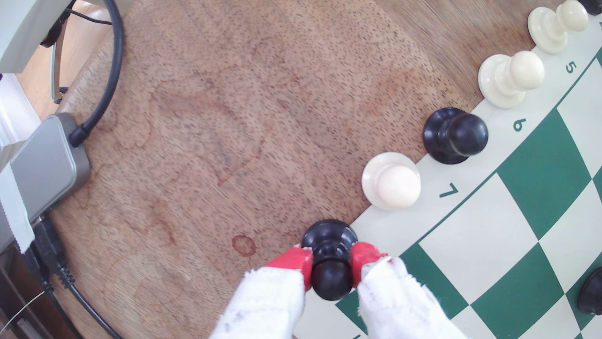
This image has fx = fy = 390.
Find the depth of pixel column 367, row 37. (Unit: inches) 4.6 inches
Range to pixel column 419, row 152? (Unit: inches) 4.8 inches
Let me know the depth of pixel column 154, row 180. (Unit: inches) 5.1 inches
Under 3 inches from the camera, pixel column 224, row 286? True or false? false
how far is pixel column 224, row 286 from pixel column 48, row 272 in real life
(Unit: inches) 3.9 inches
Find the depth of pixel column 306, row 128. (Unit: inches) 4.9 inches
